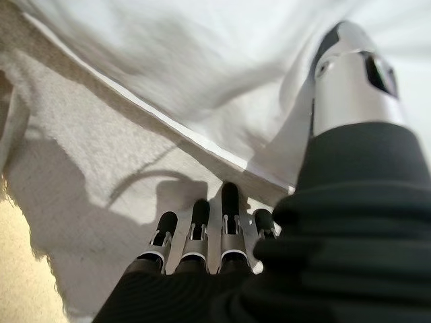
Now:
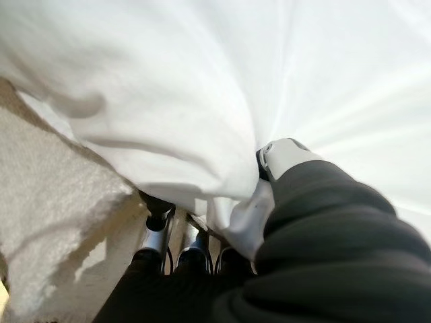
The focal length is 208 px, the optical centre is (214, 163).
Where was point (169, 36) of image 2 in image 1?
out of view
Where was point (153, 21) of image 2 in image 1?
out of view
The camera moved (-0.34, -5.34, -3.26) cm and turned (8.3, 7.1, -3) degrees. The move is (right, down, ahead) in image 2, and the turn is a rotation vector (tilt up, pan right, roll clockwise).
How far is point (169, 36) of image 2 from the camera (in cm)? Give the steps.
Match in image 1: out of view, so can't triangulate
Depth ≈ 9.2 cm
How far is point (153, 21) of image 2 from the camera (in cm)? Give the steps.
Match in image 1: out of view, so can't triangulate
Depth ≈ 9.0 cm
